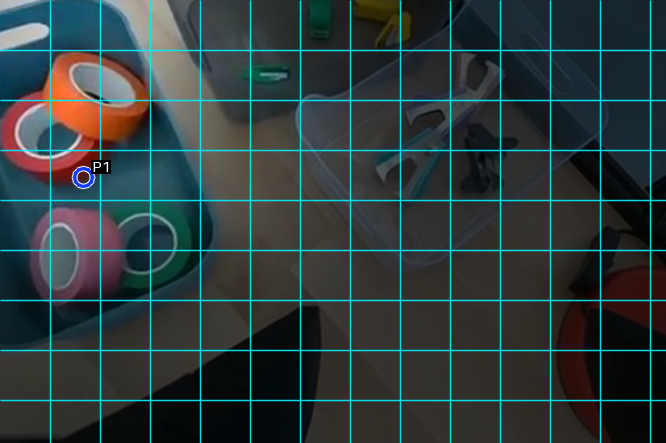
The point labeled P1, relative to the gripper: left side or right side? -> left
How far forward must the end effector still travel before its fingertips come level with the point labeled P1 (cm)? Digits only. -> 27.6
